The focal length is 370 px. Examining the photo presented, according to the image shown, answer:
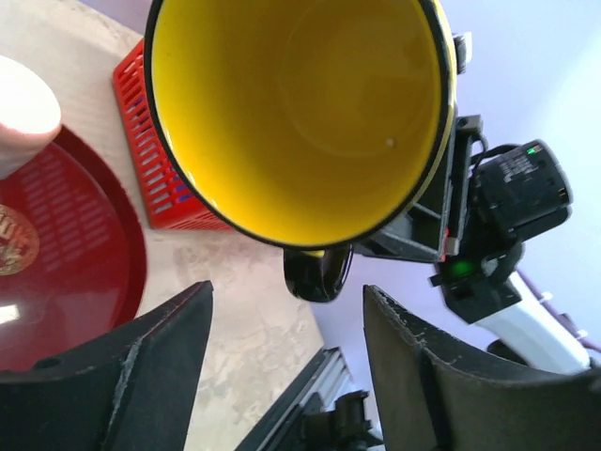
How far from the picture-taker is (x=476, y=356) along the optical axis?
7.6 cm

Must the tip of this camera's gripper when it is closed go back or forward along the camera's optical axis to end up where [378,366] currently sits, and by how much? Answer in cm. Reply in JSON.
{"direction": "back", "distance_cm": 3.4}

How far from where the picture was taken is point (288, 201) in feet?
0.443

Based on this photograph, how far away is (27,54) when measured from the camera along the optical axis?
17.25 inches

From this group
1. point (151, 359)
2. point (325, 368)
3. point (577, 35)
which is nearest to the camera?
point (151, 359)

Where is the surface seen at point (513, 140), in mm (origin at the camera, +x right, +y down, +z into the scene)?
(405, -172, 711)

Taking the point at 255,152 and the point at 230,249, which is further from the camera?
the point at 230,249

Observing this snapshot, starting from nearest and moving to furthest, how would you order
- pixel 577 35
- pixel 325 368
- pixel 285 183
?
pixel 285 183
pixel 577 35
pixel 325 368

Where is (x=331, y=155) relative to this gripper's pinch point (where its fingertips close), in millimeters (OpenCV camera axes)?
(19, -55, 7)

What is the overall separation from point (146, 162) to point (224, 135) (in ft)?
1.391

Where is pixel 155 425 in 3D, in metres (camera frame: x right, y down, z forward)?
(-0.037, 0.048, 0.089)

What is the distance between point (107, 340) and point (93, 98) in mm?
531

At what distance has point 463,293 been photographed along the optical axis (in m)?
0.326

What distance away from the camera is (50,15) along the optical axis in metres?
0.492

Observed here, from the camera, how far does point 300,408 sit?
2.185 ft

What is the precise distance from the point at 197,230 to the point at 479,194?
0.455 metres

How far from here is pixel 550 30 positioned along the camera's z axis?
66.3 centimetres

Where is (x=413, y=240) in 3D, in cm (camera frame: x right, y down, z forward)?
(6.2, 0.7, 21.2)

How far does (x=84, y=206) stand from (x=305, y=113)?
0.377 metres

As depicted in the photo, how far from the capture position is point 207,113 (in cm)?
13.4

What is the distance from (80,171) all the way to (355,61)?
41.7 centimetres

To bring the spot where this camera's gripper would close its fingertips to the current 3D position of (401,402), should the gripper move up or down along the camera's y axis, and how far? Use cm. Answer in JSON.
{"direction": "down", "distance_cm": 1.8}

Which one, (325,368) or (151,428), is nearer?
(151,428)

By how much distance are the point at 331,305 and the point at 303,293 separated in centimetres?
79.0

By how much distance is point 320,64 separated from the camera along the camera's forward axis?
0.150 meters

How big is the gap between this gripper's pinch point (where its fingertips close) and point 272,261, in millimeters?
657

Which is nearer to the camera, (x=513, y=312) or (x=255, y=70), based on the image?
(x=255, y=70)
